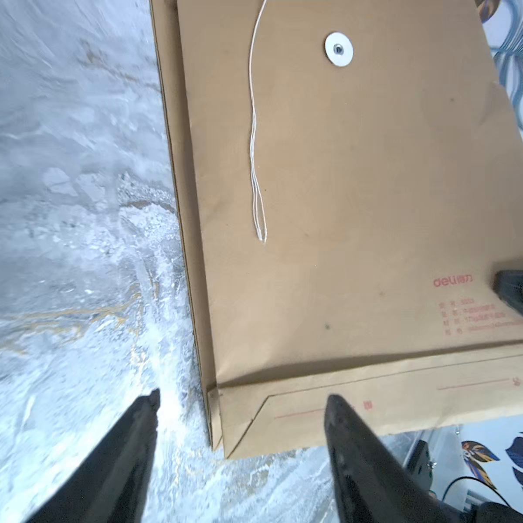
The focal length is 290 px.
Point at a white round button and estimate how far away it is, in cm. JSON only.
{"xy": [339, 46], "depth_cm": 22.7}
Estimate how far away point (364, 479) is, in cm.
6.7
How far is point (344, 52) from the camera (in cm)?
22.6
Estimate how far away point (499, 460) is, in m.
0.590
